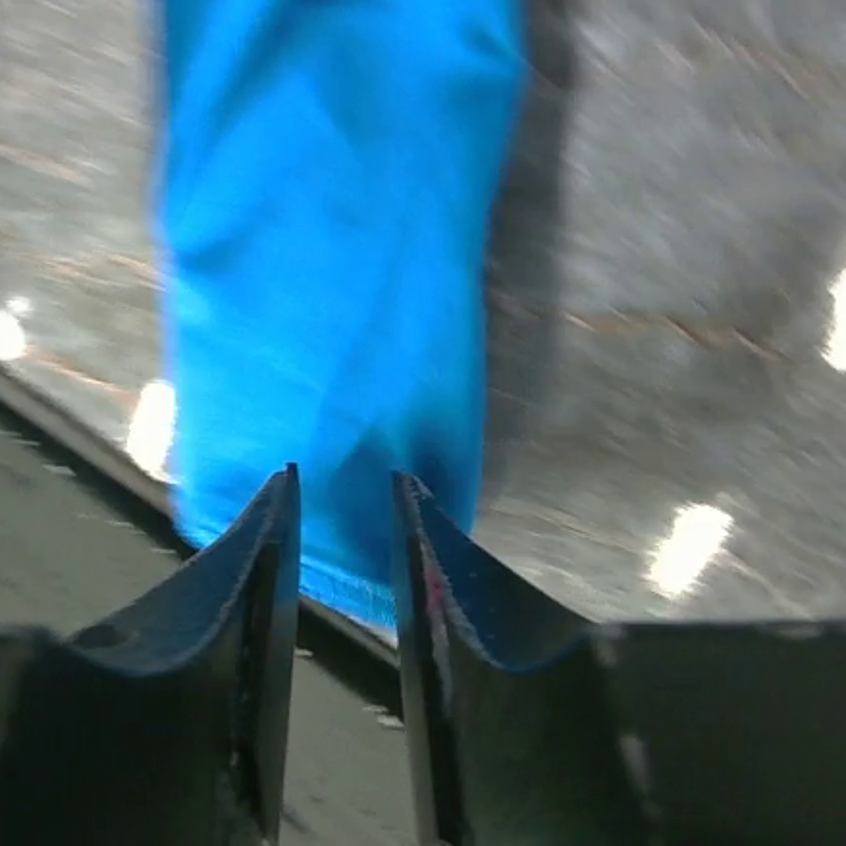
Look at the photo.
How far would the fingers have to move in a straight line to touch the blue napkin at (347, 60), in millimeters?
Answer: 80 mm.
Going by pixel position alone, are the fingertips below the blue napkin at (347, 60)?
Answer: Yes.
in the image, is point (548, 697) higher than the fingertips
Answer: No.
